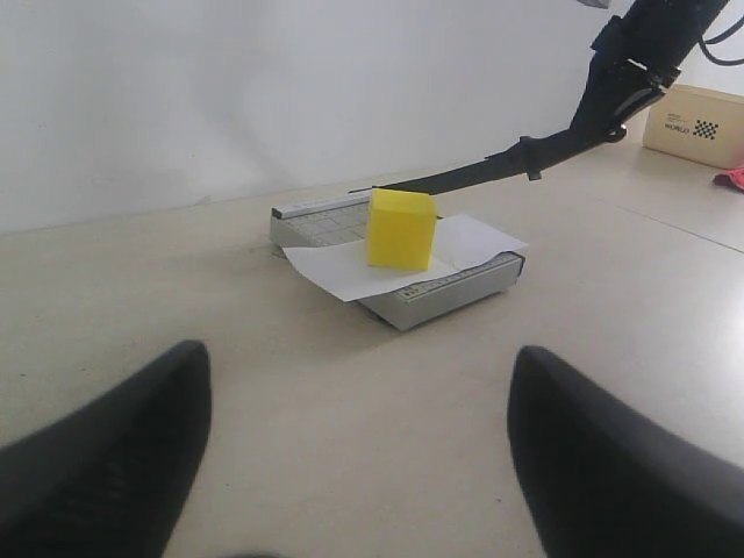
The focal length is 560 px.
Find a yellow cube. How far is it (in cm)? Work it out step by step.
Location: (401, 223)
Edges: (397, 267), (405, 192)
Apparent span = sqrt((405 - 397)^2 + (267 - 192)^2) = 75 px
Actual span ≈ 7.7 cm
Depth = focal length * actual span / apparent span = 560 * 7.7 / 75 = 57.5 cm
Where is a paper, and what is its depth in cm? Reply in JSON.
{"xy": [466, 243], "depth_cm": 62.3}
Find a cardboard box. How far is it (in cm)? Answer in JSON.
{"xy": [695, 124], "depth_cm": 127.4}
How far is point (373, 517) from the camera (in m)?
0.340
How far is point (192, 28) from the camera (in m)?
0.631
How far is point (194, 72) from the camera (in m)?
0.655
